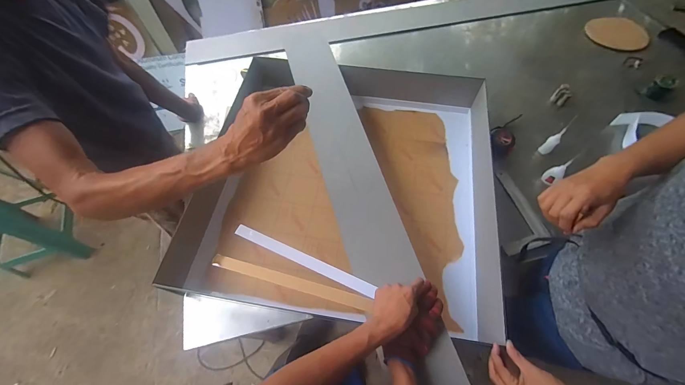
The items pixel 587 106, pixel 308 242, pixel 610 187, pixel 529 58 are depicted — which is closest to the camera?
pixel 610 187

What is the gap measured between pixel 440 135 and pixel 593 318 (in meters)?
0.63

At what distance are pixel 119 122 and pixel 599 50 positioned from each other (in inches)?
59.81

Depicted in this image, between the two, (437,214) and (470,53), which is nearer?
(437,214)

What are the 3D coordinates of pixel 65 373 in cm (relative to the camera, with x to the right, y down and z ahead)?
(-120.5, 78.7, 129.4)

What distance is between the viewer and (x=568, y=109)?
1.00 meters

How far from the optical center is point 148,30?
170.5 centimetres

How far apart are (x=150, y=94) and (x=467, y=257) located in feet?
3.60

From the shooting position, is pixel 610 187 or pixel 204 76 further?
pixel 204 76

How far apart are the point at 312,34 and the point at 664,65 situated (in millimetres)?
1279

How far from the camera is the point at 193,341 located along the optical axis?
739 millimetres

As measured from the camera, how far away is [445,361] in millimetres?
563

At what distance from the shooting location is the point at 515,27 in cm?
115.4

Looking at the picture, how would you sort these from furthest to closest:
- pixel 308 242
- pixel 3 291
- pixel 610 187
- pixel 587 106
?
pixel 3 291 → pixel 587 106 → pixel 308 242 → pixel 610 187

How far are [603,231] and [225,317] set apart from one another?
86.5 cm

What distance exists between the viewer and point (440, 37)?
122.0cm

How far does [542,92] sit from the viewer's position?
3.546ft

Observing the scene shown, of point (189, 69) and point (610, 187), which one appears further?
point (189, 69)

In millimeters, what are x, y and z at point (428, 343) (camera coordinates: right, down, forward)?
(164, 286, 566)

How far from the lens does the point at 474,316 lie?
745 mm

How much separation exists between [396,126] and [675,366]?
2.729 feet

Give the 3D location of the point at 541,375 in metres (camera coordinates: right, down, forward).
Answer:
(0.348, 0.320, 0.521)

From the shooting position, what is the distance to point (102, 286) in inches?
57.93
